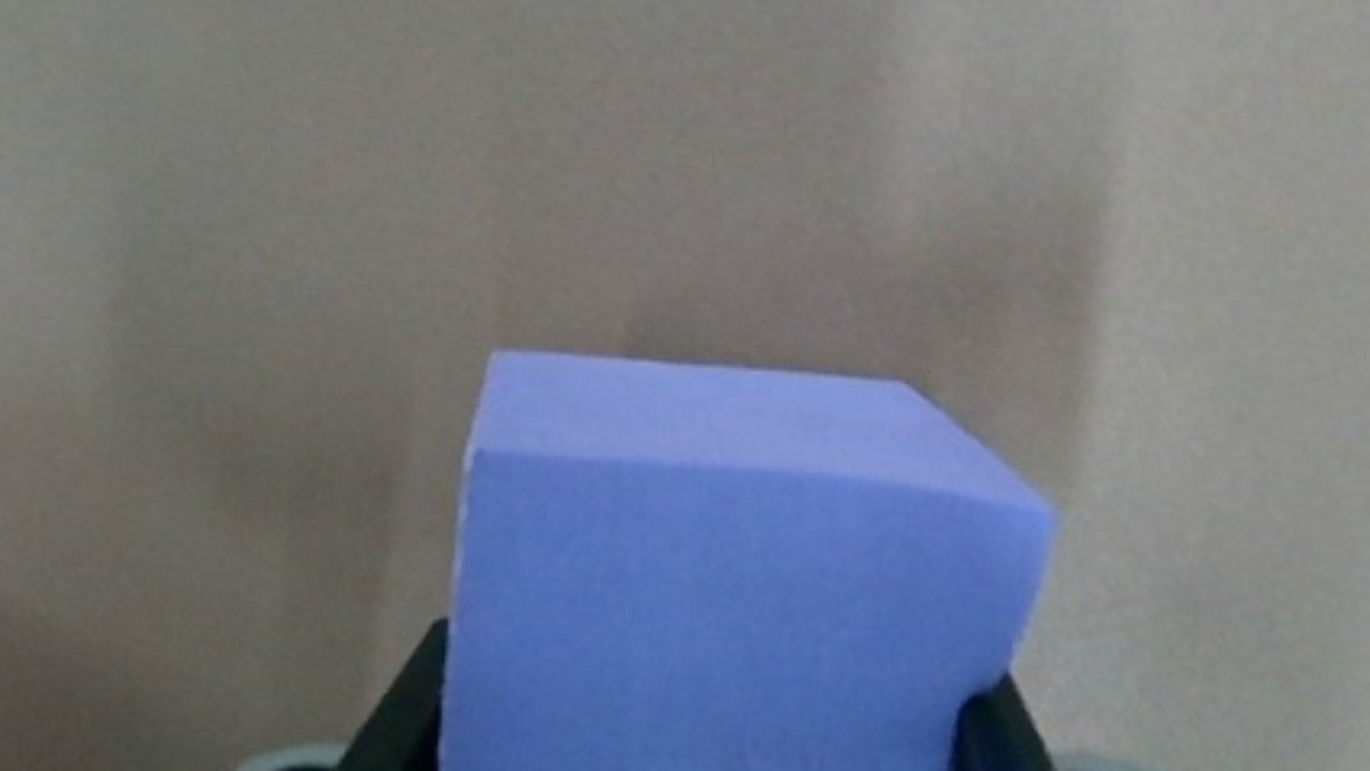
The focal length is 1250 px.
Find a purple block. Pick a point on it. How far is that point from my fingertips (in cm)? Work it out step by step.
Where the fingertips would meet: pixel (711, 728), depth ≈ 16.4 cm
Purple block: pixel (739, 595), depth ≈ 12.1 cm
Ahead = object depth - fingertip depth = 12.1 - 16.4 = -4.3 cm
Right of the fingertips ≈ 0.5 cm
Down from the fingertips ≈ -2.9 cm
Total distance = sqrt(ahead^2 + right^2 + down^2) = sqrt((-4.3)^2 + 0.5^2 + (-2.9)^2) = 5.2 cm
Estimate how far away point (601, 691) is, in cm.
12.0
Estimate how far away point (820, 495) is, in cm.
12.1
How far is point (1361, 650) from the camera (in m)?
0.19
